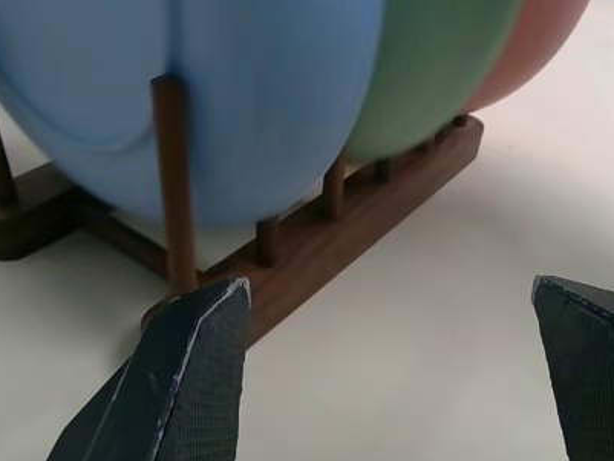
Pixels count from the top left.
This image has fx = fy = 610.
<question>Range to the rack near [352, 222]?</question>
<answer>247 mm</answer>
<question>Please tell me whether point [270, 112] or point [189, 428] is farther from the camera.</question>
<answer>point [270, 112]</answer>
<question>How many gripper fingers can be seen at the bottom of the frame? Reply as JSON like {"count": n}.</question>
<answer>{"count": 2}</answer>
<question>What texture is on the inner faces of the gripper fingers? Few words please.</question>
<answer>fine ridged texture</answer>
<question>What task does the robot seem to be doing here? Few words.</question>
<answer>loading or unloading a dish rack</answer>
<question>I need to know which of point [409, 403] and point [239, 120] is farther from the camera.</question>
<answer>point [409, 403]</answer>
